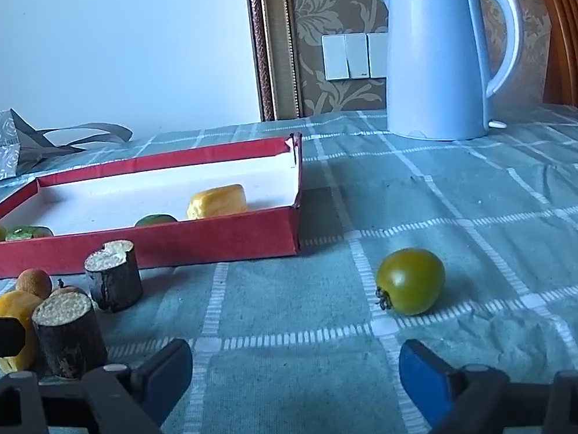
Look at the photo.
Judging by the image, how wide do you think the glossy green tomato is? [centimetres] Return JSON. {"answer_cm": 3.5}
